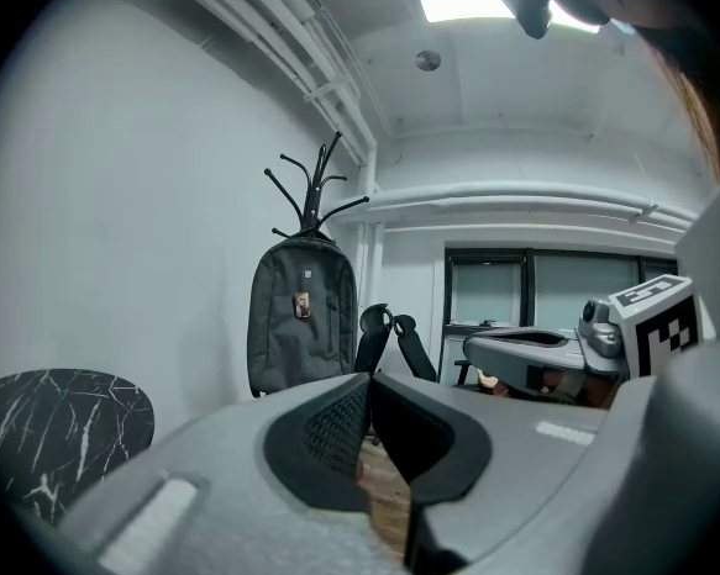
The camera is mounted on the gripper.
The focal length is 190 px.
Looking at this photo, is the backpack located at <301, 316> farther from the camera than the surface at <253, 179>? no
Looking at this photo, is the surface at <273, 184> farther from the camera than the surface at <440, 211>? no
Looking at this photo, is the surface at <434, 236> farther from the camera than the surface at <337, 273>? yes
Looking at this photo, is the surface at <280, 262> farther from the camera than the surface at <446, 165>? no
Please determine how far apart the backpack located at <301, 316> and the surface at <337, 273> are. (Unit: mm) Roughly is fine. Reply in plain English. Best guess: 166 mm.
